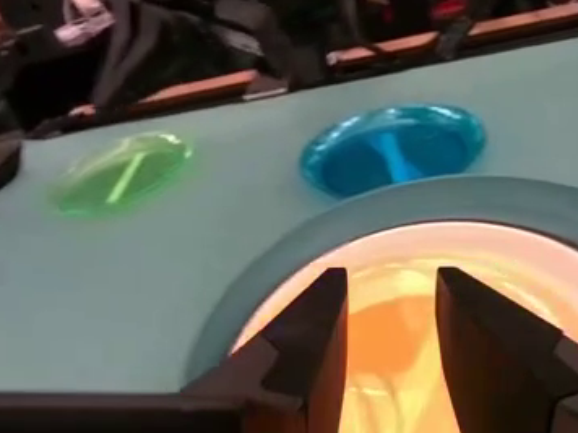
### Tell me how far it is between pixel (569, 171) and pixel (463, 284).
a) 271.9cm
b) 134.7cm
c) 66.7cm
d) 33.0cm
d

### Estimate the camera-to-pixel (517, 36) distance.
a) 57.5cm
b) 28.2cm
a

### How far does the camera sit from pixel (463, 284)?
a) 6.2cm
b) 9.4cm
b

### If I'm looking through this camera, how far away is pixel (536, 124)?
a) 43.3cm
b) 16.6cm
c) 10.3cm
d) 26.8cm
a

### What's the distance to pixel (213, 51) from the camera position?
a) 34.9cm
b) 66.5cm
a

